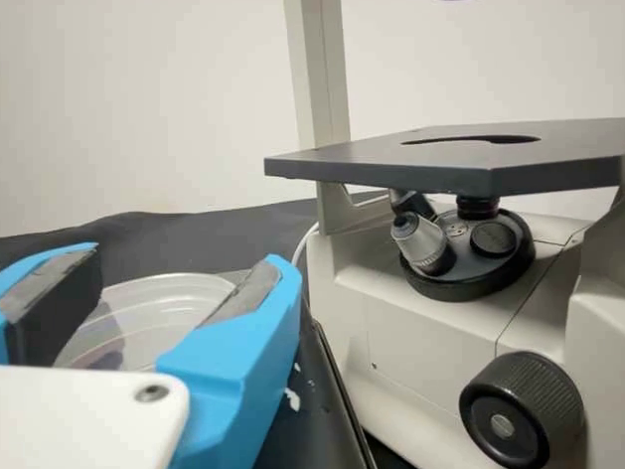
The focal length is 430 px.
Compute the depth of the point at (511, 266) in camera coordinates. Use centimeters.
The camera is separated from the point at (511, 266) by 21.1 centimeters.
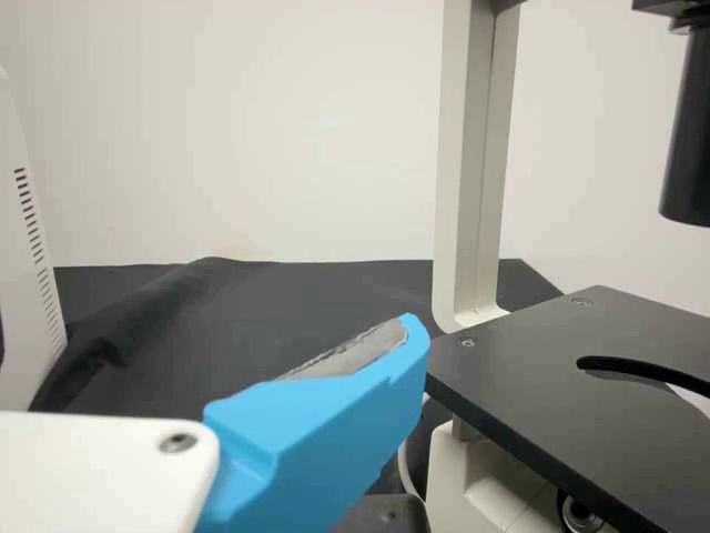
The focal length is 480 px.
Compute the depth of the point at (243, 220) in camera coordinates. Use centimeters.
The camera is separated from the point at (243, 220) by 99.2 centimeters.
